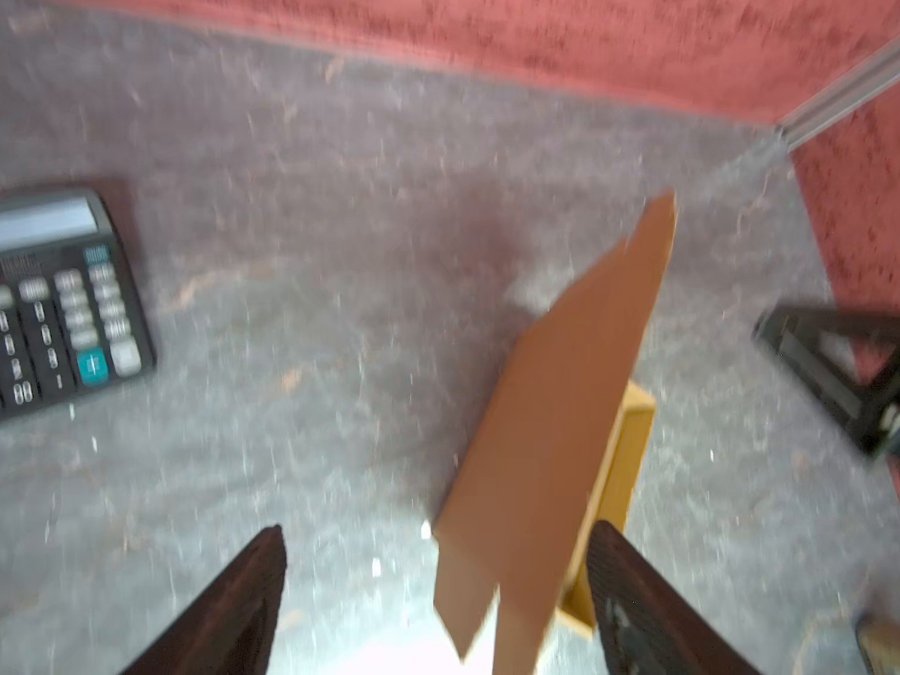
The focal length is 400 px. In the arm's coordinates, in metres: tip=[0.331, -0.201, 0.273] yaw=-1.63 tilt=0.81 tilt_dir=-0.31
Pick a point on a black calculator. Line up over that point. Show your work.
Black calculator: pixel (22, 261)
Spot straight below the gripper: (354, 483)
Gap right in the image ≈ -0.253 m
Gap up in the image ≈ 0.151 m
Image right, in the arm's axes = (cos(yaw), sin(yaw)) = (cos(-1.63), sin(-1.63)) = (-0.059, -0.998)
Image up, in the arm's axes = (-sin(yaw), cos(yaw)) = (0.998, -0.059)
Move = gap right × image right + gap up × image up = -0.253 × (-0.059, -0.998) + 0.151 × (0.998, -0.059) = (0.166, 0.244) m
Goal = tip + move = (0.331, -0.201) + (0.166, 0.244) = (0.497, 0.043) m
Distance to move = √(0.166² + 0.244²) = 0.295 m
Lined up before moving (within 0.02 m)? 0.295 ≥ 0.02, so no
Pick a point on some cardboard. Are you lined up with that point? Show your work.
Cardboard: pixel (543, 470)
Spot straight below the gripper: (354, 483)
Gap right in the image ≈ 0.084 m
Gap up in the image ≈ 0.013 m
Image right, in the arm's axes = (cos(yaw), sin(yaw)) = (cos(-1.63), sin(-1.63)) = (-0.059, -0.998)
Image up, in the arm's axes = (-sin(yaw), cos(yaw)) = (0.998, -0.059)
Move = gap right × image right + gap up × image up = 0.084 × (-0.059, -0.998) + 0.013 × (0.998, -0.059) = (0.008, -0.085) m
Goal = tip + move = (0.331, -0.201) + (0.008, -0.085) = (0.339, -0.286) m
Distance to move = √(0.008² + (-0.085)²) = 0.085 m
Lined up (within 0.02 m)? 0.085 ≥ 0.02, so no
